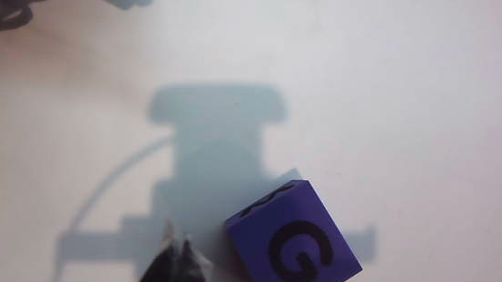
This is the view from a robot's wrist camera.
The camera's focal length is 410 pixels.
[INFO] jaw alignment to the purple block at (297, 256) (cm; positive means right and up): [+4.8, -10.1]
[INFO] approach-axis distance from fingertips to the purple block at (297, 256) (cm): 7.3
